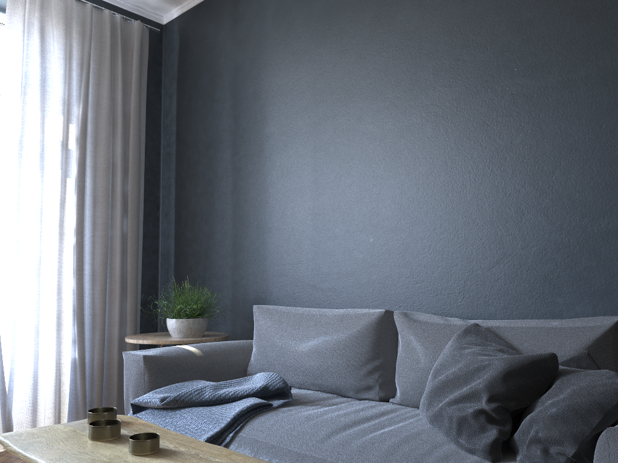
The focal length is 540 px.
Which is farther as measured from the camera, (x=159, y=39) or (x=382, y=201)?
(x=159, y=39)

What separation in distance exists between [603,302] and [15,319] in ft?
9.83

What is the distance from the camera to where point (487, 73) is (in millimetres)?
2334

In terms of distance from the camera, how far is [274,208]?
321cm

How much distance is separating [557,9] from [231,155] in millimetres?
2073

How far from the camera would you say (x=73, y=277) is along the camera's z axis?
338cm

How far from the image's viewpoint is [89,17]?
139 inches

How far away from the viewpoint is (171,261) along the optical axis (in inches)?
155

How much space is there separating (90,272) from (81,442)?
8.03ft

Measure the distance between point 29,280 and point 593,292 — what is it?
2.98 metres

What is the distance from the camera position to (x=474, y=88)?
237 cm

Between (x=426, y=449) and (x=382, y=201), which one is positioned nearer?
(x=426, y=449)

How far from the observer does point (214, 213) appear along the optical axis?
11.8ft

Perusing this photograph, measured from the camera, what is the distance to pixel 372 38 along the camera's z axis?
2778 mm

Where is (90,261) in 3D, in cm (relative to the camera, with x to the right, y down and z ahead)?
(-142, 14, 348)

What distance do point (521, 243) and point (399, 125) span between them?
2.75 ft

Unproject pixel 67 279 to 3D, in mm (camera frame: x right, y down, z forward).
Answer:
(-1492, 244, 3312)

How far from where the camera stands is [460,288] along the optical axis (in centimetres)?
236

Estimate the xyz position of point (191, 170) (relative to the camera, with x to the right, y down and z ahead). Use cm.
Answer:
(-84, -49, 382)

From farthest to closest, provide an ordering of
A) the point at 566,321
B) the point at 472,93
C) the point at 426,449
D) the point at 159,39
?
the point at 159,39 > the point at 472,93 > the point at 566,321 > the point at 426,449

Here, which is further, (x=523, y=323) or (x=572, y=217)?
(x=572, y=217)

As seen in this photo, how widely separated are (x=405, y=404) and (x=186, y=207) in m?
2.32

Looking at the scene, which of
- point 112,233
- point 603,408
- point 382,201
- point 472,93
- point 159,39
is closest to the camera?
point 603,408
